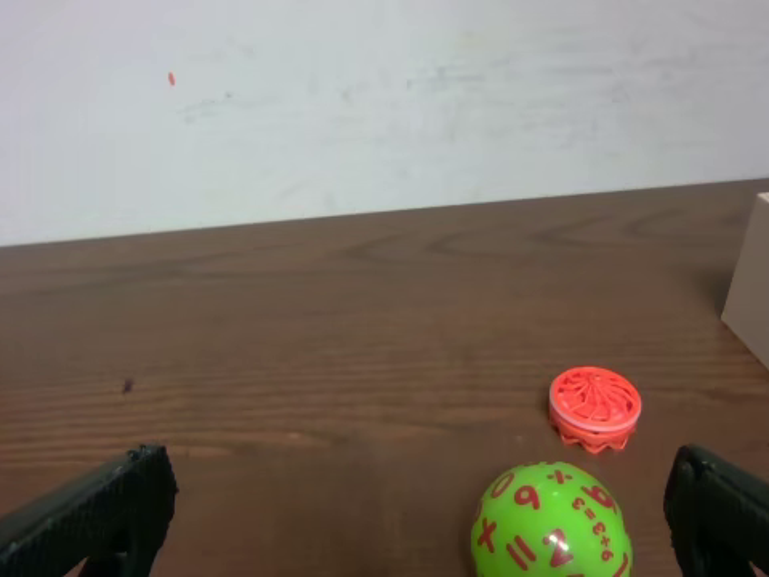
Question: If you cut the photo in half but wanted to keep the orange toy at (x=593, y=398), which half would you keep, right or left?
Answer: right

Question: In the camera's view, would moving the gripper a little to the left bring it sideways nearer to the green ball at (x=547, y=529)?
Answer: no

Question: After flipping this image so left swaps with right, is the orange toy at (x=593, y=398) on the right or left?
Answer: left

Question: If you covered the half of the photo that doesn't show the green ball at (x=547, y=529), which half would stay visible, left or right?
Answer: right

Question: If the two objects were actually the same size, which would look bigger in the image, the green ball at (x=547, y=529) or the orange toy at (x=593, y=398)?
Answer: the green ball

